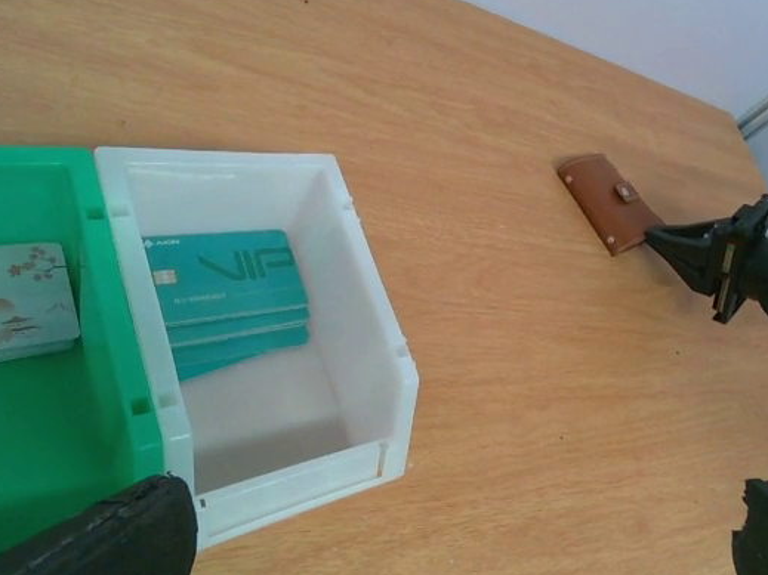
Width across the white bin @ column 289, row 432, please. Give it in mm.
It measures about 117 millimetres.

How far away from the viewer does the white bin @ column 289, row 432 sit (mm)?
Depth: 327 millimetres.

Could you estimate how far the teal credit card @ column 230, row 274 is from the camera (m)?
The teal credit card @ column 230, row 274 sits about 0.333 metres away.

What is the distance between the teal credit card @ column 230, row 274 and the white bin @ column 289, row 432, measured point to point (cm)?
~9.7 centimetres

